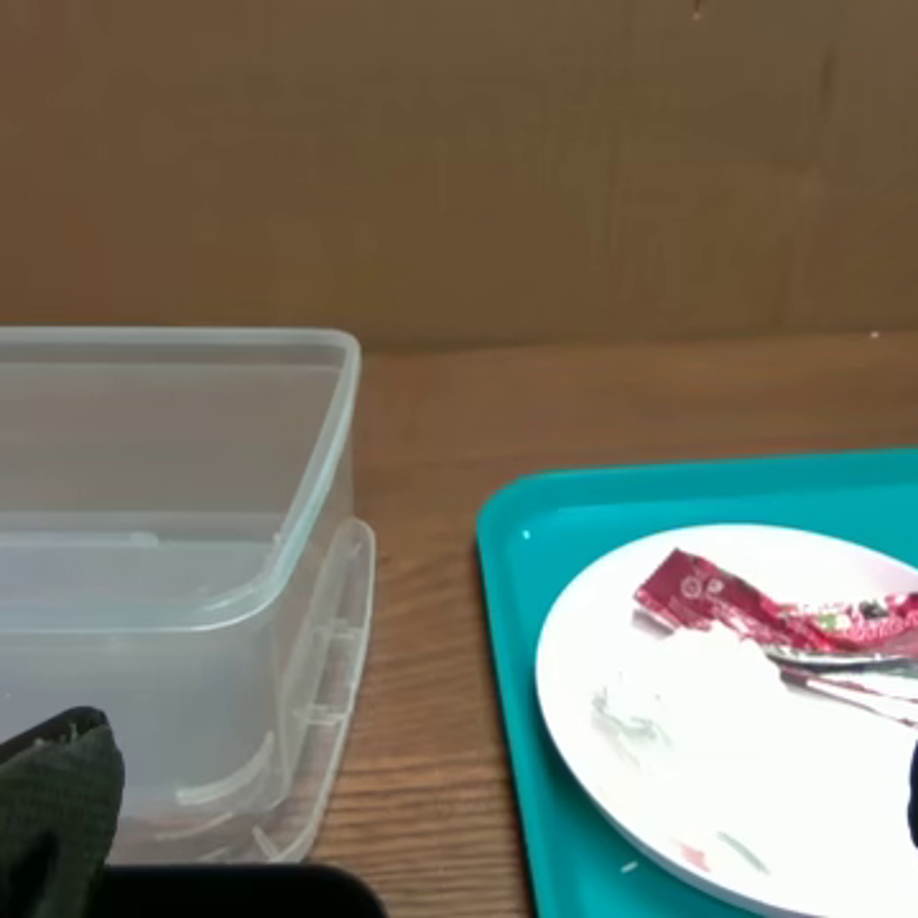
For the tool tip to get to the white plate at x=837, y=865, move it 10 centimeters right, 15 centimeters down and 10 centimeters forward.
